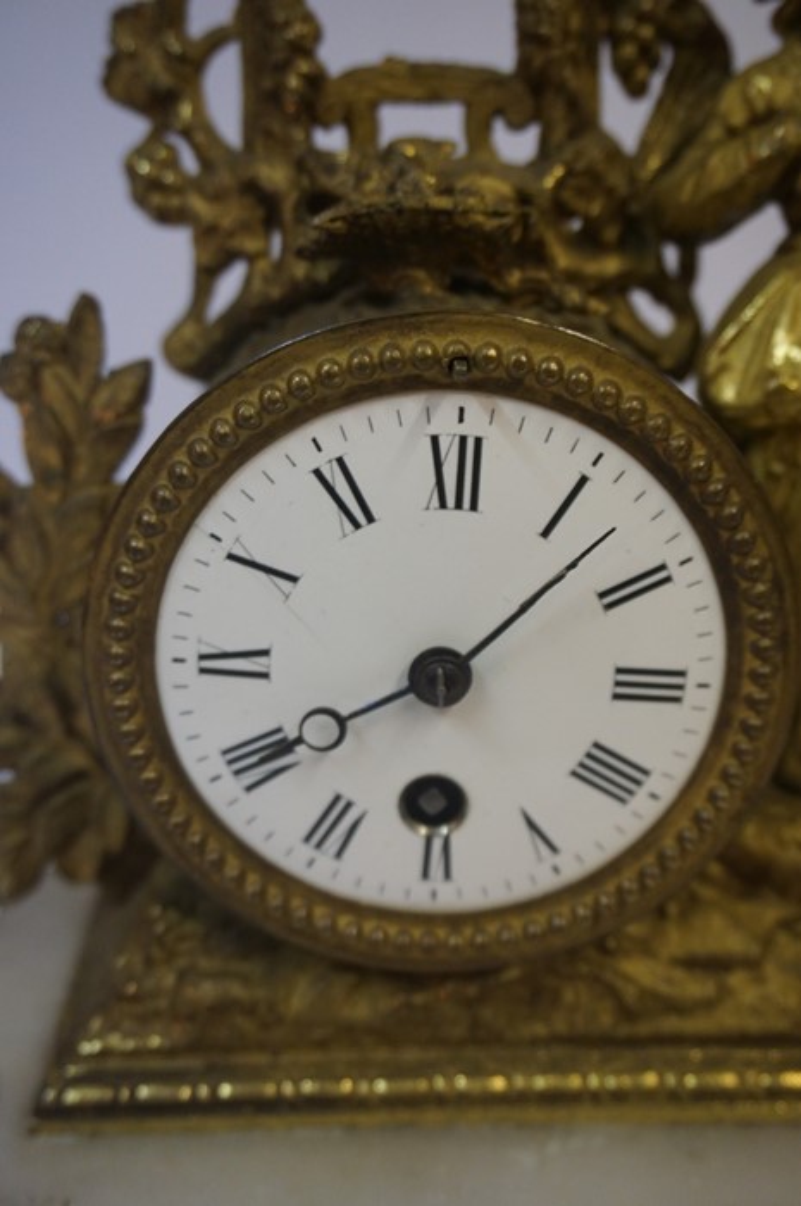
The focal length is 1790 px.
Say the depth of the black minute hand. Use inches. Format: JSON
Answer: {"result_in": 10}
